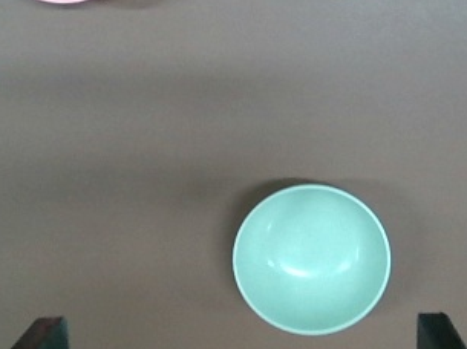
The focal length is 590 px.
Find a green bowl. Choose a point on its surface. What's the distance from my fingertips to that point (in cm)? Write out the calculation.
Where the fingertips would meet: at (244, 322), depth ≈ 16.4 cm
Green bowl: at (313, 248), depth ≈ 55.2 cm
Forward = object depth − fingertip depth = 55.2 − 16.4 = 38.8 cm
Right of the fingertips ≈ 3.8 cm
Down from the fingertips ≈ 7.3 cm
Distance = √(forward² + right² + down²) = √(38.8² + 3.8² + 7.3²) = 39.7 cm
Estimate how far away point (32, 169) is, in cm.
55.5
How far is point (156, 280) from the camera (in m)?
0.569
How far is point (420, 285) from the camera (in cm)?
56.1
